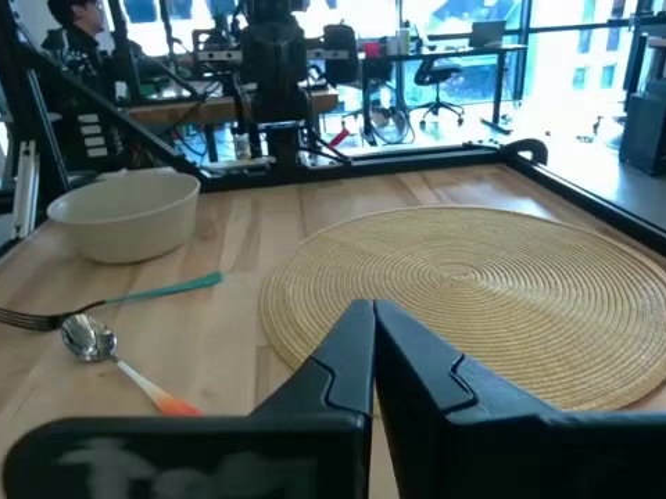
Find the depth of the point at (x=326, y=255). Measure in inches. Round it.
20

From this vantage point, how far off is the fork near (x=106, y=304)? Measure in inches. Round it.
17

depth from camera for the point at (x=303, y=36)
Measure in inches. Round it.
20

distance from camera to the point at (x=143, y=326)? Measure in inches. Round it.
16

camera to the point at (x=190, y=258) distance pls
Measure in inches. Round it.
20

